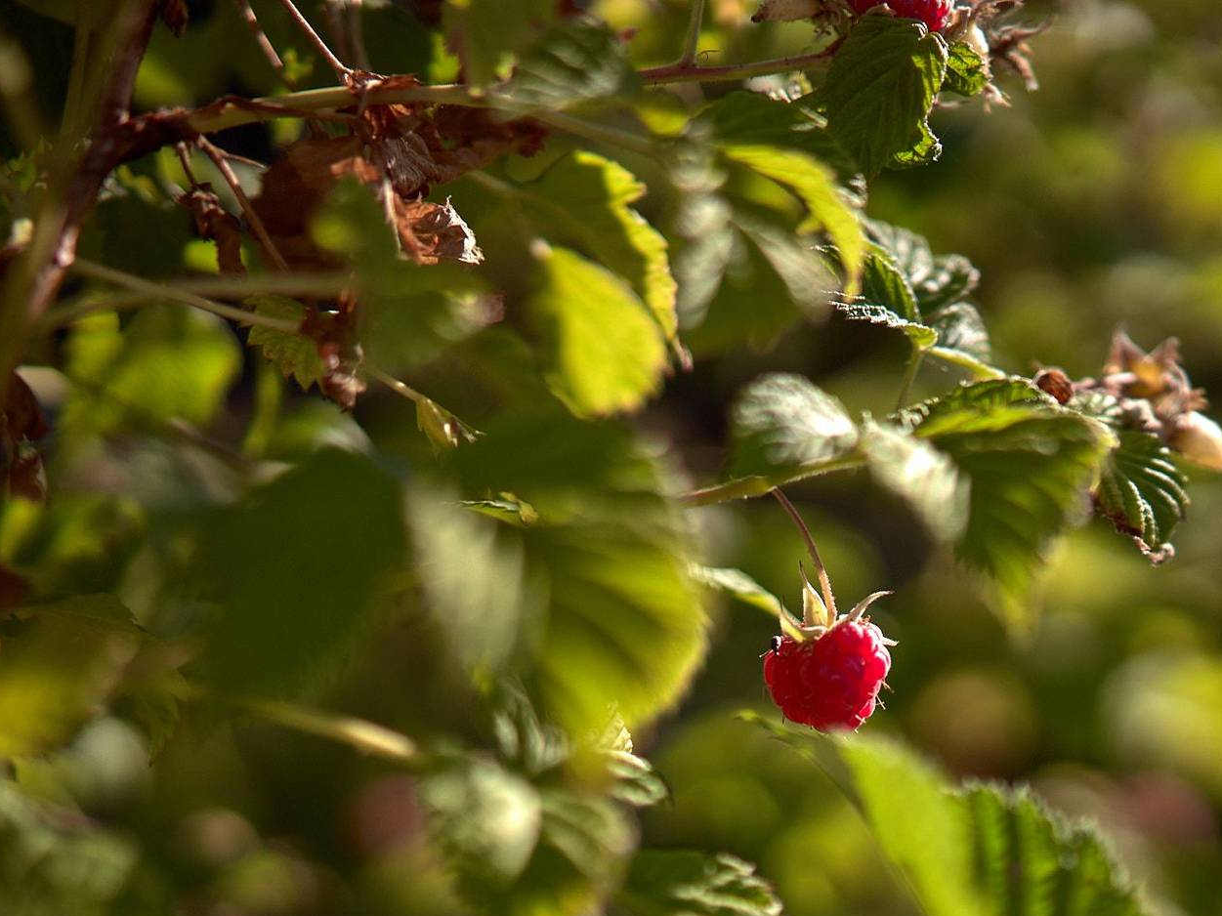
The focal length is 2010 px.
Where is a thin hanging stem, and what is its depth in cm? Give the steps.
Location: (241, 201)
Edge pixels: (202, 136), (283, 269)
Size in the image = sqrt((283 - 202)^2 + (269 - 136)^2) = 156 px
Actual size: about 2.0 cm
Distance = focal length * actual size / size in the image = 2010 * 2.0 / 156 = 25.8 cm
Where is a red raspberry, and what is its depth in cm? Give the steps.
Location: (828, 675)
Edge pixels: (773, 695), (889, 652)
Size in the image = sqrt((889 - 773)^2 + (695 - 652)^2) = 124 px
Actual size: about 1.7 cm
Distance = focal length * actual size / size in the image = 2010 * 1.7 / 124 = 27.6 cm
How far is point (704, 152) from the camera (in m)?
0.234
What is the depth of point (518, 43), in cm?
21.9
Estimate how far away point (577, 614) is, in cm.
20.0
